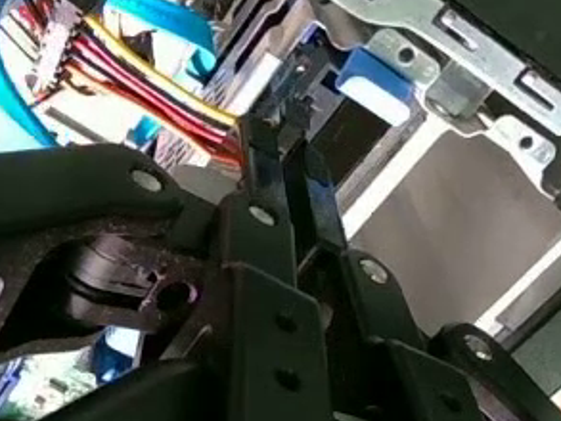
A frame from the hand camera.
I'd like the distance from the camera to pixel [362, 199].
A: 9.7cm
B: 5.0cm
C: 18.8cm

C

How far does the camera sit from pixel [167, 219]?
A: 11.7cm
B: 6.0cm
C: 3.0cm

A

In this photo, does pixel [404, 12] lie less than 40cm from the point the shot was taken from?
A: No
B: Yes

B

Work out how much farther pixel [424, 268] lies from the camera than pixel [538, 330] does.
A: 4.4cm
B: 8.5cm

B

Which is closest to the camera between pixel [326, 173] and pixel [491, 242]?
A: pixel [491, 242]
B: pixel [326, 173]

B

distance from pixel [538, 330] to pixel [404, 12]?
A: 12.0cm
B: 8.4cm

B

